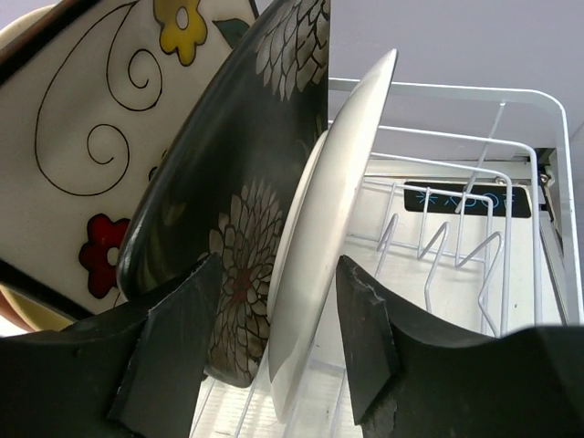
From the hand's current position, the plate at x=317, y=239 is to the right.
